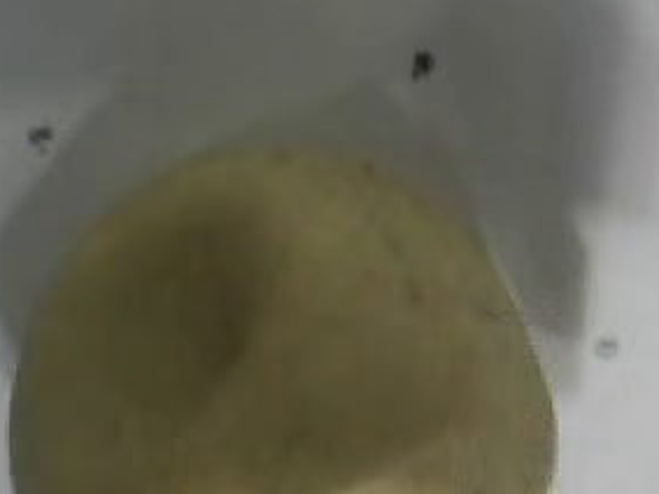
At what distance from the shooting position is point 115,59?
0.442ft

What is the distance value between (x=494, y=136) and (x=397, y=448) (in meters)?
0.043

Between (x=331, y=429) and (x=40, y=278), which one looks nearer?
(x=331, y=429)

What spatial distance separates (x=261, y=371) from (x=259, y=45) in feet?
0.136

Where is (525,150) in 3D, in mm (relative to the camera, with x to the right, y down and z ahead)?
(23, -11, 140)

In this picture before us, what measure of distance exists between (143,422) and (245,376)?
1.2 cm

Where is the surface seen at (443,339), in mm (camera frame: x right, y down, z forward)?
(11, 9, 117)

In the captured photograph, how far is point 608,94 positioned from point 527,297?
0.026 meters

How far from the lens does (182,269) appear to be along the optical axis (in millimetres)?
122

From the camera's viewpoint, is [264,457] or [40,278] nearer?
[264,457]

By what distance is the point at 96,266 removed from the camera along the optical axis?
130 millimetres

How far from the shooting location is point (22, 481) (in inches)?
4.92

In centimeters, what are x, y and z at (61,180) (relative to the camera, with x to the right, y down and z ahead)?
(-3.1, -0.8, 13.8)

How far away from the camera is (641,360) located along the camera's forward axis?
0.482 ft

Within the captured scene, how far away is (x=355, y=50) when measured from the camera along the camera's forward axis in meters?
0.136

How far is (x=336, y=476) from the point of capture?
0.114m

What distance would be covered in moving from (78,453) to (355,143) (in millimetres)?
48

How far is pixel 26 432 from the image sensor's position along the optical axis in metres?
0.125

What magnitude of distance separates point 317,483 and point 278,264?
21 mm

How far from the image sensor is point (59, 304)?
131 millimetres
